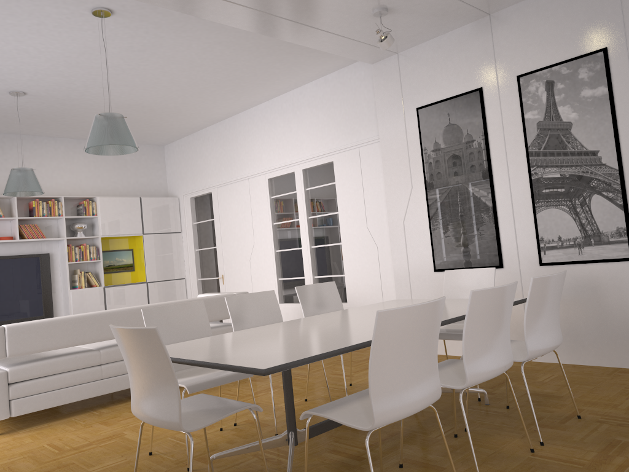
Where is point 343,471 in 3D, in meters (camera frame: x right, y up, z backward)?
(0.15, -1.33, -2.93)

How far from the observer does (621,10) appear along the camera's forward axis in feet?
14.6

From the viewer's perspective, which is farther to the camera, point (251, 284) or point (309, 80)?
point (251, 284)

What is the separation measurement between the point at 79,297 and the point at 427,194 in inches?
225

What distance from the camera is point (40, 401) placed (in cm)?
448

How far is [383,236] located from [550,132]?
2291 millimetres

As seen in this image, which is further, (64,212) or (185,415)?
(64,212)

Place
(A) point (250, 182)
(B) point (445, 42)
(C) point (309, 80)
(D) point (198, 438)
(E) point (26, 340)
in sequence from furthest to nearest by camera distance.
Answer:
(A) point (250, 182), (C) point (309, 80), (B) point (445, 42), (E) point (26, 340), (D) point (198, 438)

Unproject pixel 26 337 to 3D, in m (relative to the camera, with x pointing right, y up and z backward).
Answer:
(-2.35, -0.92, -4.45)

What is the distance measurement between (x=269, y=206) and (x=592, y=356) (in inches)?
186

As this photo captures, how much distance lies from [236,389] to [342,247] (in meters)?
2.53

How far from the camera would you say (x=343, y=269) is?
7.06 meters

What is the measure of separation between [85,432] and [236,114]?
217 inches

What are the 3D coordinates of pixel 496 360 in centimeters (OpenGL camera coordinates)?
(93, -69, -278)

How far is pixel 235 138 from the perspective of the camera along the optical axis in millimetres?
8594

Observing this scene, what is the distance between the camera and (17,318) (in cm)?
805

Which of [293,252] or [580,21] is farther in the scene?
[293,252]

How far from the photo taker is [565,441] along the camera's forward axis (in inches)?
120

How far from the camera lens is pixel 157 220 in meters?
9.53

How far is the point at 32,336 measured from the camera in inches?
177

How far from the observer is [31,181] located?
6487mm

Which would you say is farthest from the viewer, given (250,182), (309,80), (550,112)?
(250,182)

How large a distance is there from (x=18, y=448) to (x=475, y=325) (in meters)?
3.36
